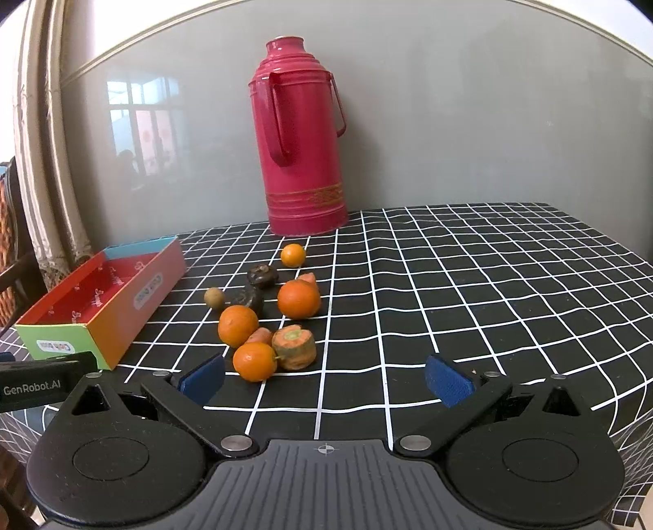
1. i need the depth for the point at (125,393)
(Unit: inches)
around 2.9 inches
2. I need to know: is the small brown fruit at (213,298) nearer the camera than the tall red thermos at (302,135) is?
yes
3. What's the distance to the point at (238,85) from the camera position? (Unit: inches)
around 21.0 inches
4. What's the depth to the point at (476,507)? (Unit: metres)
around 0.036 metres
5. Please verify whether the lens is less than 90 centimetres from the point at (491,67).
yes
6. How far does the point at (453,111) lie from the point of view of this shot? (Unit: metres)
around 0.533 metres
